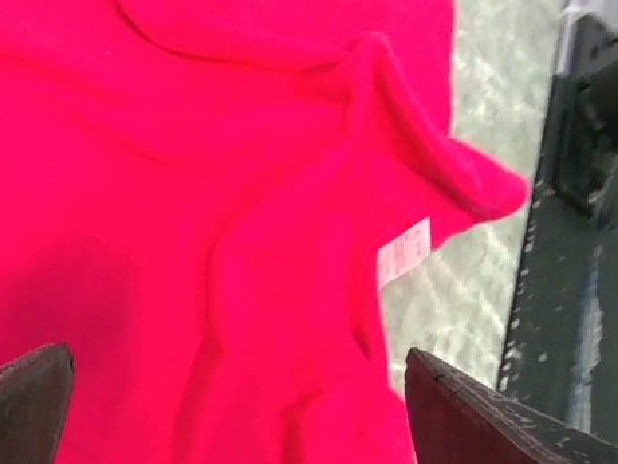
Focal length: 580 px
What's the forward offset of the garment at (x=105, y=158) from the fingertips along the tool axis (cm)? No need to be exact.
Around 15 cm.
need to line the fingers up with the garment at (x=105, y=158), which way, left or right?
Left.
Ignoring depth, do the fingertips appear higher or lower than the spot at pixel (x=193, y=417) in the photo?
Higher.
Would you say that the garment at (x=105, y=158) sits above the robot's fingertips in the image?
Yes.
